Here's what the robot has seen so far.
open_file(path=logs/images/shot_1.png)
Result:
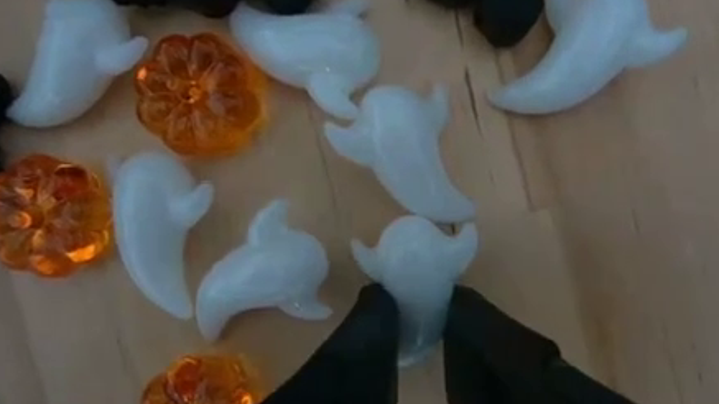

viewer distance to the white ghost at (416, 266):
0.10 m
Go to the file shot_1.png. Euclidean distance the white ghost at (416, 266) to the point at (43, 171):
0.07 m
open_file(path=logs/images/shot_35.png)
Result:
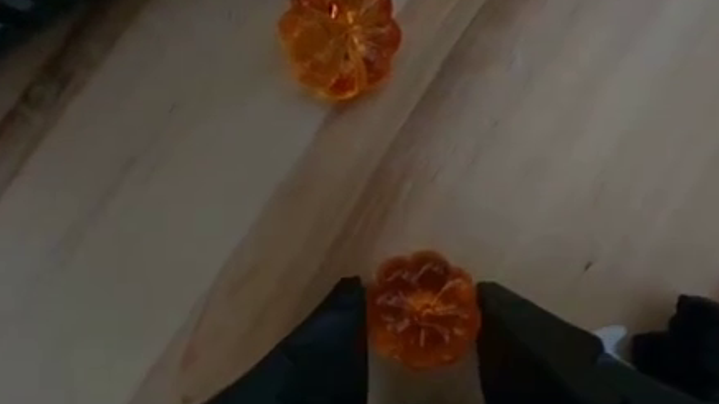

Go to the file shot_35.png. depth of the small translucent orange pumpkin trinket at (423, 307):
0.09 m
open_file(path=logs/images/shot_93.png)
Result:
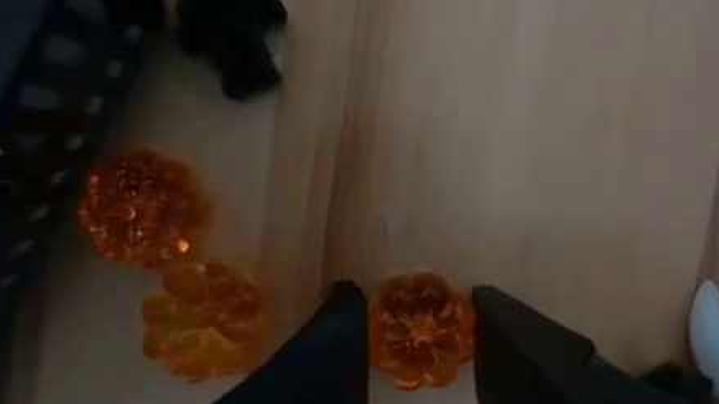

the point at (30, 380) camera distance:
0.11 m
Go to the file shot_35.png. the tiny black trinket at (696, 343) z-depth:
0.09 m
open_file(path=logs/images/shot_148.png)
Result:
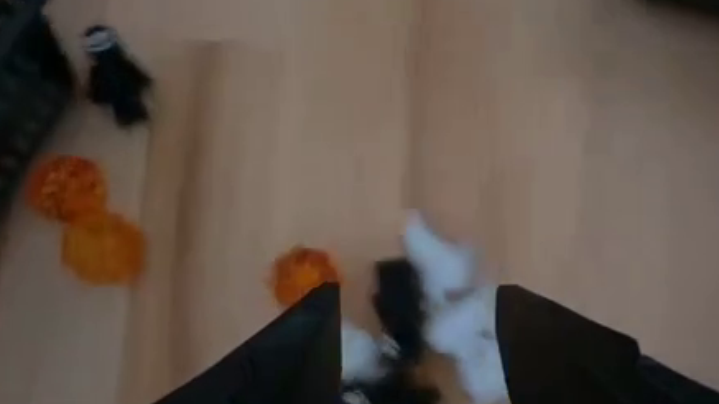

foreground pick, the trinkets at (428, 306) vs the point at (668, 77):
The trinkets at (428, 306)
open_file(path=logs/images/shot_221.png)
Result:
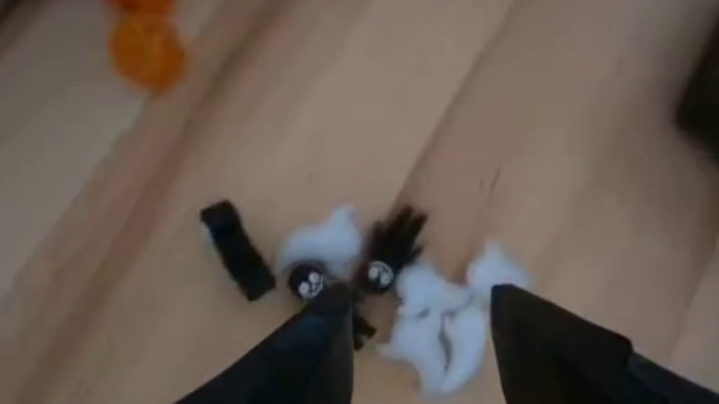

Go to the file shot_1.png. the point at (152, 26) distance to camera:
0.11 m
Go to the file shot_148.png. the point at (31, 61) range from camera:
0.16 m
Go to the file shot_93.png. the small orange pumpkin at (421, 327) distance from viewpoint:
0.10 m
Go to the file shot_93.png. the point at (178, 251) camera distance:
0.10 m
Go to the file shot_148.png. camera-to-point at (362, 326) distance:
0.18 m
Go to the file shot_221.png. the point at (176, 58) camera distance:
0.18 m
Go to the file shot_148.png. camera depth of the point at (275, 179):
0.19 m
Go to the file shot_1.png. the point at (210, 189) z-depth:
0.10 m
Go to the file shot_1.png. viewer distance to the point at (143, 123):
0.10 m
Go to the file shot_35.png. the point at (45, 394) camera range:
0.10 m
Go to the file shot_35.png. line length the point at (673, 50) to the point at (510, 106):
0.03 m
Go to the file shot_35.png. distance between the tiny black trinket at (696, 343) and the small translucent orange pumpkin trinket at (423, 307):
0.05 m
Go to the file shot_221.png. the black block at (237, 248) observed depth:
0.18 m
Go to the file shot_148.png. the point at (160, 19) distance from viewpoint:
0.20 m
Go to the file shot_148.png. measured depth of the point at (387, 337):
0.18 m
